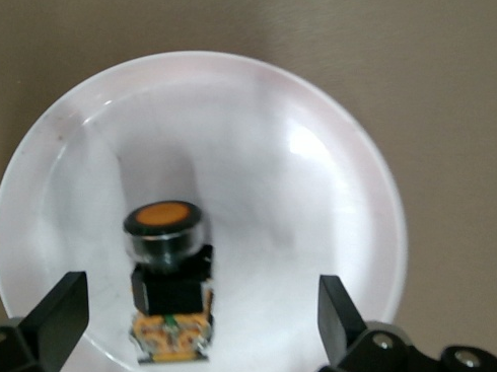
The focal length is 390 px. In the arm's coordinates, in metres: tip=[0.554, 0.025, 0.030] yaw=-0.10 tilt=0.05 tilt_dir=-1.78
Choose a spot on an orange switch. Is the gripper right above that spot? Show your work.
Orange switch: pixel (167, 278)
Spot straight below the gripper: (206, 284)
Offset right in the picture ~ -0.017 m
Offset up in the picture ~ 0.004 m
Picture right, in the arm's axes = (cos(yaw), sin(yaw)) = (cos(-0.10), sin(-0.10)) = (0.995, -0.100)
Picture up, in the arm's axes = (-sin(yaw), cos(yaw)) = (0.100, 0.995)
Move = offset right * picture right + offset up * picture up = -0.017 * (0.995, -0.100) + 0.004 * (0.100, 0.995) = (-0.017, 0.006) m
Goal = tip + move = (0.554, 0.025) + (-0.017, 0.006) = (0.537, 0.031) m
Length of the move = sqrt((-0.017)**2 + 0.006**2) = 0.018 m
Lined up (within 0.02 m)? 0.018 < 0.02, so yes
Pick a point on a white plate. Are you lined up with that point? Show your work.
White plate: pixel (311, 181)
Spot straight below the gripper: (206, 284)
Offset right in the picture ~ 0.048 m
Offset up in the picture ~ 0.037 m
Picture right, in the arm's axes = (cos(yaw), sin(yaw)) = (cos(-0.10), sin(-0.10)) = (0.995, -0.100)
Picture up, in the arm's axes = (-sin(yaw), cos(yaw)) = (0.100, 0.995)
Move = offset right * picture right + offset up * picture up = 0.048 * (0.995, -0.100) + 0.037 * (0.100, 0.995) = (0.051, 0.032) m
Goal = tip + move = (0.554, 0.025) + (0.051, 0.032) = (0.605, 0.057) m
Length of the move = sqrt(0.051**2 + 0.032**2) = 0.060 m
Lined up (within 0.02 m)? 0.060 >= 0.02, so no
